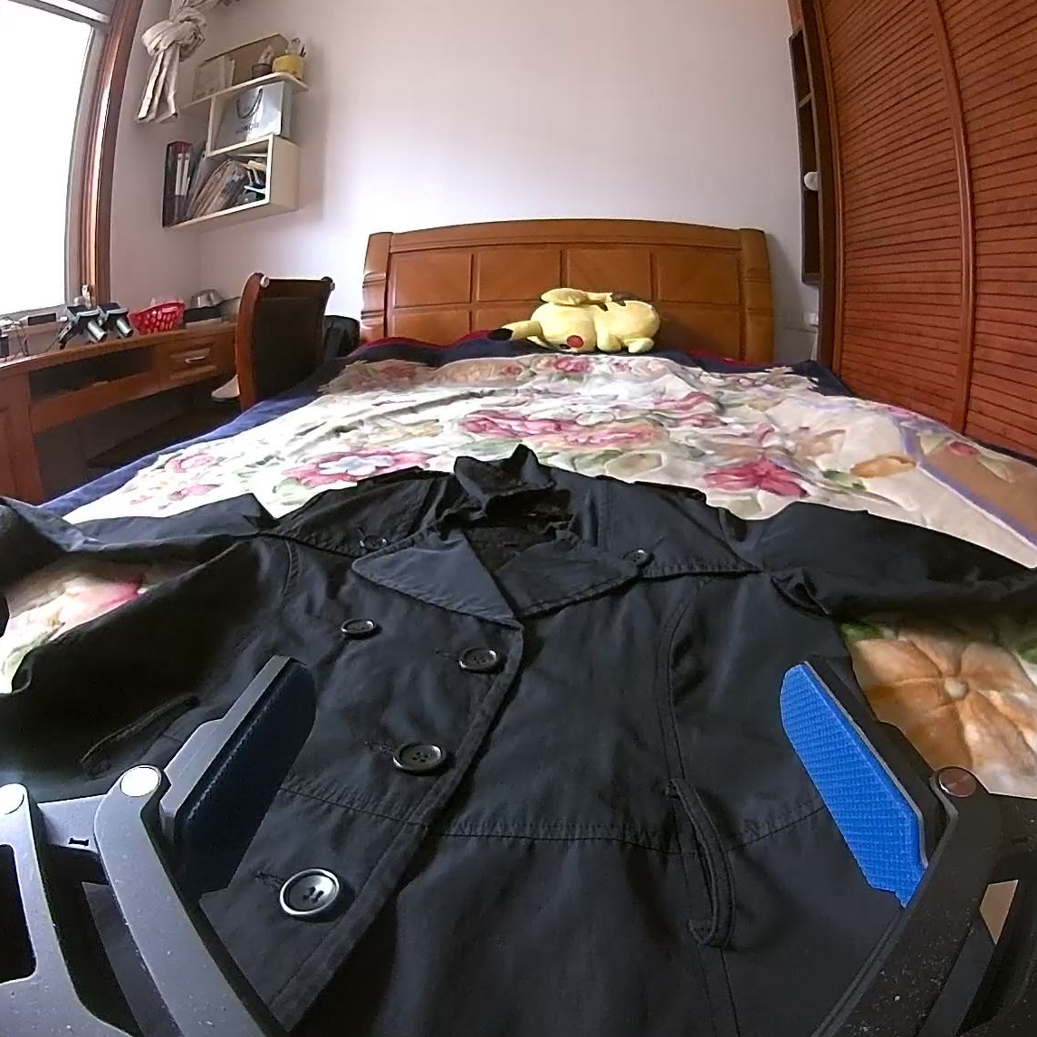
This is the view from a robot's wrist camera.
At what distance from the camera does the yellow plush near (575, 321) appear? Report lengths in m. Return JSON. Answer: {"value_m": 1.558}
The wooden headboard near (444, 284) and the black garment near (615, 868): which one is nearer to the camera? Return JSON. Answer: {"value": "black garment"}
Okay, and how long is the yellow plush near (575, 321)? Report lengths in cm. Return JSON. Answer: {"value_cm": 36.9}
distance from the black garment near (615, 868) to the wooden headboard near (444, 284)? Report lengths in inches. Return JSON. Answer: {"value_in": 73.3}
